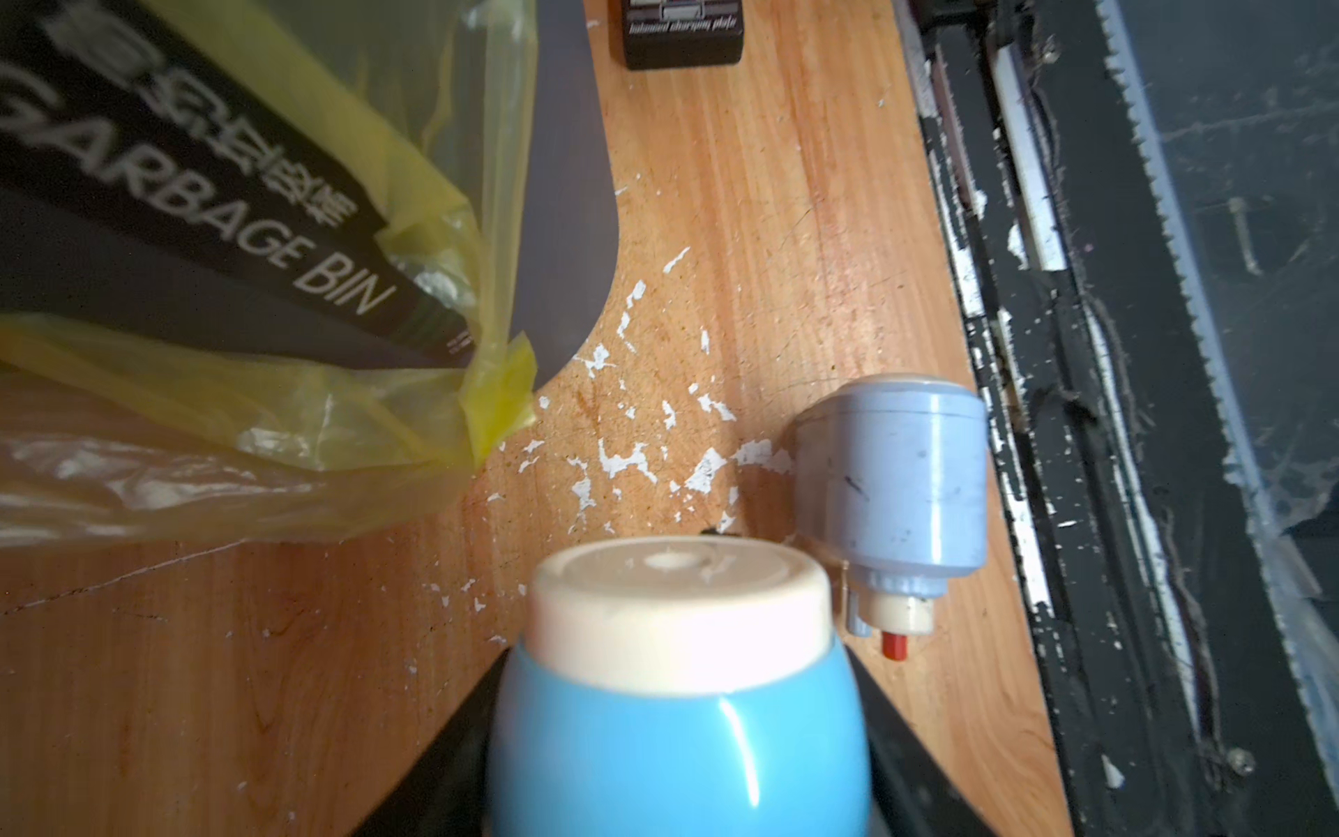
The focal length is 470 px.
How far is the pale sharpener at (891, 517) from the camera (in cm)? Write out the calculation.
Real size ≈ 9.6 cm
Opposite edges: (888, 374), (895, 660)
Size in pixels = √((895 - 888)² + (660 - 374)²) = 286 px
Depth = focal length × real size / size in pixels = 470 × 9.6 / 286 = 15.8 cm
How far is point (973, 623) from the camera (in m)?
0.228
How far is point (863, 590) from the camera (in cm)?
17.1
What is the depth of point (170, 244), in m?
0.068
